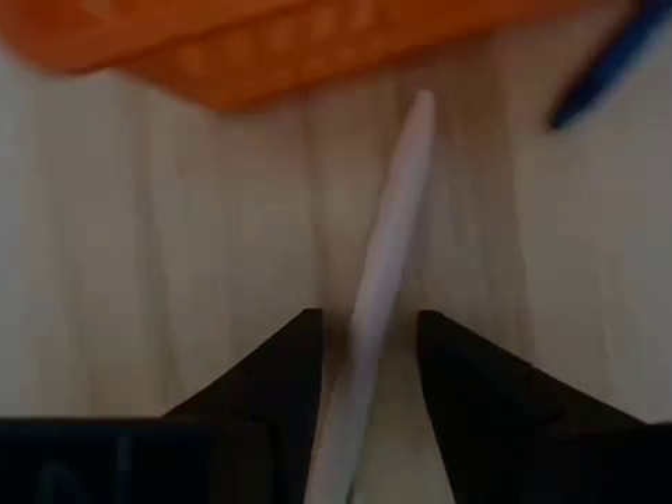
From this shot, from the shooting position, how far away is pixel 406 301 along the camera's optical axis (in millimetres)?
102

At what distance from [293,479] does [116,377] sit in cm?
4.8

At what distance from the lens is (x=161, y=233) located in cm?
9.8

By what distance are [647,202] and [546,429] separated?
0.076m

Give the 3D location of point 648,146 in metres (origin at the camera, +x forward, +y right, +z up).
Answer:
(0.106, 0.074, 0.025)

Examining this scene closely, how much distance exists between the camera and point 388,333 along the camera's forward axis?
10.2 centimetres

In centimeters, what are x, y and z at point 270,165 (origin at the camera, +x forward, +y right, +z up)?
(10.0, -1.4, 1.9)

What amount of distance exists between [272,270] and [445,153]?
47 mm

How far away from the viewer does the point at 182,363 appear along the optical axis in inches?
3.84

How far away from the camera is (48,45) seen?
55 mm

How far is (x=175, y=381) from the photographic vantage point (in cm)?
9.7

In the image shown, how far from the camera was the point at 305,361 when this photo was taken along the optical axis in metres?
0.079

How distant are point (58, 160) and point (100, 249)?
0.021m

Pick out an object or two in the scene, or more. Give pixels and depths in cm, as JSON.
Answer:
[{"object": "slim pale stick", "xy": [378, 286], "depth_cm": 9.8}, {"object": "dark blue pen", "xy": [613, 63], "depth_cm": 10.1}]

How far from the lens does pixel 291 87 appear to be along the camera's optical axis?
0.319 feet
